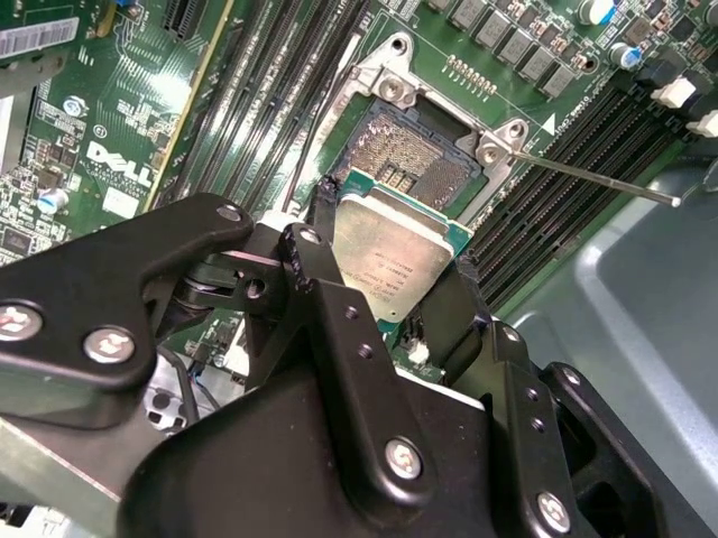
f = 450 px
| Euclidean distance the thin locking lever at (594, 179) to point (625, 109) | 2.1 in. |
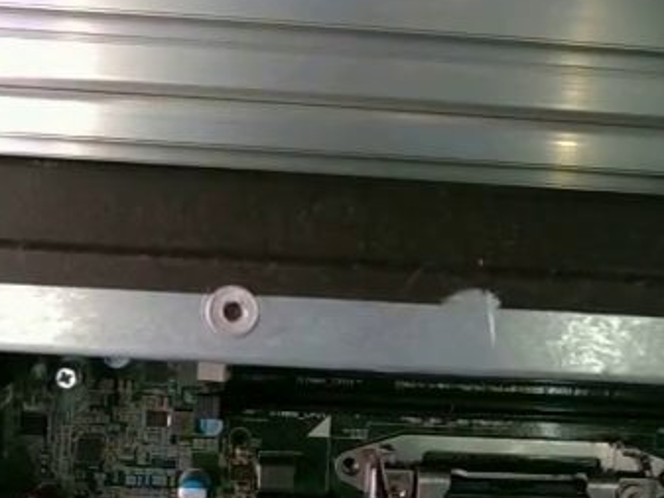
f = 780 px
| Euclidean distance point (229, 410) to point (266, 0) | 4.9 in. |
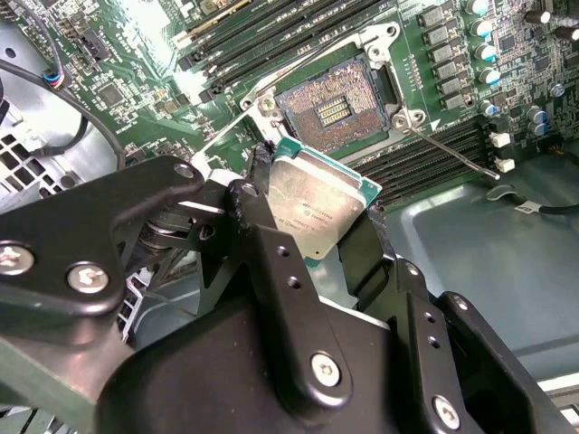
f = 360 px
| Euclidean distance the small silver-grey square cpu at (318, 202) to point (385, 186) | 5.1 in. |
